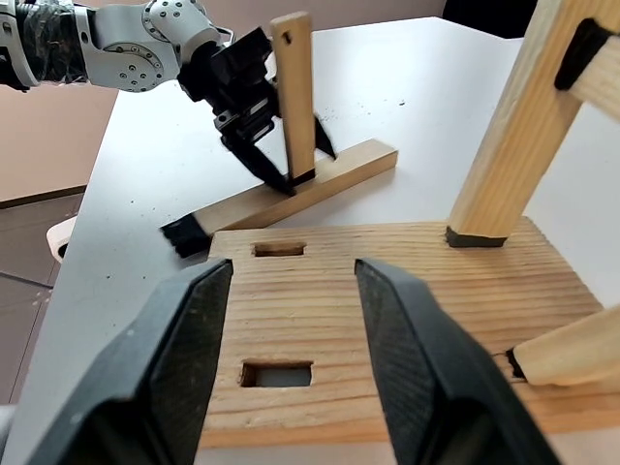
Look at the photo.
the surface at [280, 71] / the surface at [247, 424] distance: 9.1 inches
the surface at [27, 51] / the surface at [525, 274] distance: 16.0 inches
the surface at [186, 305] / the surface at [79, 215] distance: 11.4 inches
the surface at [322, 242] z distance from camera: 8.3 inches
closer to camera (the surface at [525, 274] vs the surface at [186, 305]): the surface at [186, 305]
more distant: the surface at [280, 71] or the surface at [79, 215]: the surface at [79, 215]
